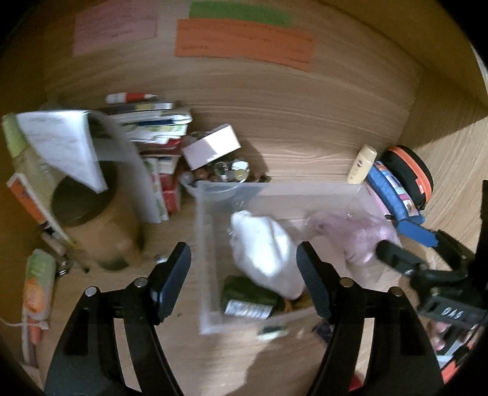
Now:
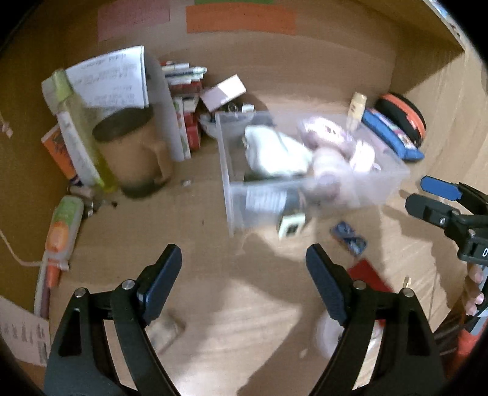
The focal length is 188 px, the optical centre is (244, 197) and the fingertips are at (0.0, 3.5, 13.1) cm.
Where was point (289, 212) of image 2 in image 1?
[272, 320]
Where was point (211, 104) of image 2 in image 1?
[195, 162]
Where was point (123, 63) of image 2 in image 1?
[67, 131]
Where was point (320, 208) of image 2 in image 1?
[306, 312]
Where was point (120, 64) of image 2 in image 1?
[64, 131]
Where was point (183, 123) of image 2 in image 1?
[159, 185]
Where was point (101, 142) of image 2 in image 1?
[60, 222]
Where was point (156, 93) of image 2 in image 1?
[121, 154]
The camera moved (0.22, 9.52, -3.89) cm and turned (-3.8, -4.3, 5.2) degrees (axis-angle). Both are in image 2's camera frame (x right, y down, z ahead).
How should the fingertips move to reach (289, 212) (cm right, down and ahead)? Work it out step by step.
Same point in image 1: (272, 320)
Lens distortion: too large to triangulate
Estimated depth ≈ 19.4 cm
Right of the camera ≈ 4.8 cm
Down from the camera ≈ 1.6 cm
From the fingertips = (right, down, depth) - fingertips = (4.8, 1.6, 19.4) - (0.0, 3.5, 13.1) = (4.8, -1.9, 6.3) cm
Between the fingers? no
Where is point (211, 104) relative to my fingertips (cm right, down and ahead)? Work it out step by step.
Same point in image 1: (195, 162)
Lens distortion: too large to triangulate
Estimated depth ≈ 28.1 cm
Right of the camera ≈ -5.4 cm
Down from the camera ≈ -15.5 cm
From the fingertips = (right, down, depth) - fingertips = (-5.4, -15.5, 28.1) - (0.0, 3.5, 13.1) = (-5.4, -19.0, 15.0) cm
Between the fingers? no
